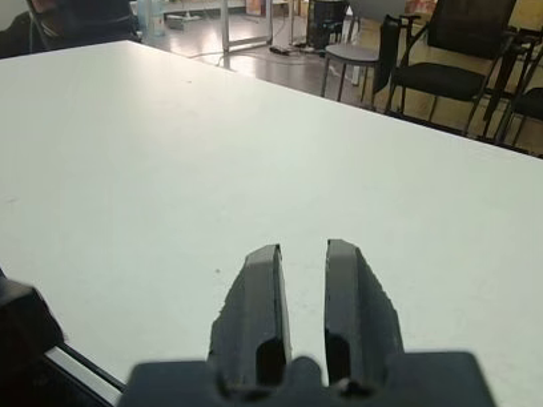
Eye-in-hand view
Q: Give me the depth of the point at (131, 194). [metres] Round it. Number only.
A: 0.40
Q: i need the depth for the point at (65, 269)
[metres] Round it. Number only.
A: 0.30
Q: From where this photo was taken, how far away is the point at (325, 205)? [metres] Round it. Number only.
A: 0.40
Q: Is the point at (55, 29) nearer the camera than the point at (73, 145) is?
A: No.
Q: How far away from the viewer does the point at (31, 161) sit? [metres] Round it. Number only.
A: 0.45
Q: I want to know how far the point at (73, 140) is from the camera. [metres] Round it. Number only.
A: 0.50
